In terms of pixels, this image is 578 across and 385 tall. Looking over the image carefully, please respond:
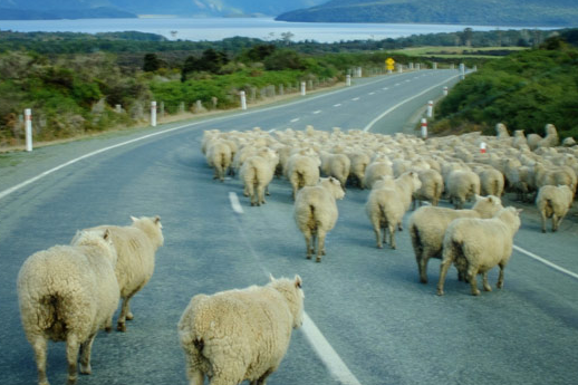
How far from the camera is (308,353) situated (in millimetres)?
6230

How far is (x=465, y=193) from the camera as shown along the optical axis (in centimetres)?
1498

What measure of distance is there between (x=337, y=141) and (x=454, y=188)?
244 inches

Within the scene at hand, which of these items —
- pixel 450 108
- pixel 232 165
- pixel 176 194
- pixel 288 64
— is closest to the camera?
pixel 176 194

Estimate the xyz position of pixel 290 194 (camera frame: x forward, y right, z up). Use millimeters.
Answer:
(15967, 27, -41)

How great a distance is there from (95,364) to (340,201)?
9.95 meters

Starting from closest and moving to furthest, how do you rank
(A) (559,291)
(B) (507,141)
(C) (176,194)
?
1. (A) (559,291)
2. (C) (176,194)
3. (B) (507,141)

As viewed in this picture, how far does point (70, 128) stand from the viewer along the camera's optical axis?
3091 centimetres

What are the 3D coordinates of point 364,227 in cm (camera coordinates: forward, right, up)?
(1278, 125, -57)

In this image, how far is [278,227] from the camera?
12.1 m

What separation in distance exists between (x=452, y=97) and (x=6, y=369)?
123 feet

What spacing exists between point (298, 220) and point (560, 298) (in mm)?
3288

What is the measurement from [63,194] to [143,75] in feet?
142

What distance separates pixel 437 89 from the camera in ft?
191

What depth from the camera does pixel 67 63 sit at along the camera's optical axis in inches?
1658

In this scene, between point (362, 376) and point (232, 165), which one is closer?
point (362, 376)

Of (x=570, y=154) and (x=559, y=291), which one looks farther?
(x=570, y=154)

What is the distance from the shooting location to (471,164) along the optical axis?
56.7 feet

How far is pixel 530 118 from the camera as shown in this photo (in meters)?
29.6

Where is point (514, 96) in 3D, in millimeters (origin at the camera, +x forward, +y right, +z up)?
(32717, 9602, 4106)

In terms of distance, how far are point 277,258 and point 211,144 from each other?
916cm

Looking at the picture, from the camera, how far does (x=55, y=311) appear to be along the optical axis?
5.12 metres

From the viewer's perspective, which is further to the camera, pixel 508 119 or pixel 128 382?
pixel 508 119
